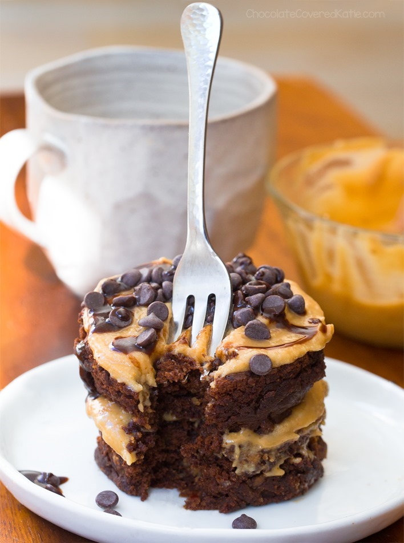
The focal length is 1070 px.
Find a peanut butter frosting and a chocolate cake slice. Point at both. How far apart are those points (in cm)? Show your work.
Peanut butter frosting: at (226, 352), depth ~ 34.6 cm
Chocolate cake slice: at (203, 394), depth ~ 36.2 cm
Offset across the image ~ 1.7 cm
Depth offset = 36.2 - 34.6 = 1.6 cm
Straight-line distance = sqrt(offset across the image**2 + depth offset**2) = sqrt(1.7**2 + 1.6**2) = 2.3 cm
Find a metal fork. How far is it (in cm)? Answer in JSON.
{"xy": [198, 245], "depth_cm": 37.0}
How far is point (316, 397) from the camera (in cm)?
36.9
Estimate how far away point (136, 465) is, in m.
0.359
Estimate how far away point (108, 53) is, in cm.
49.9
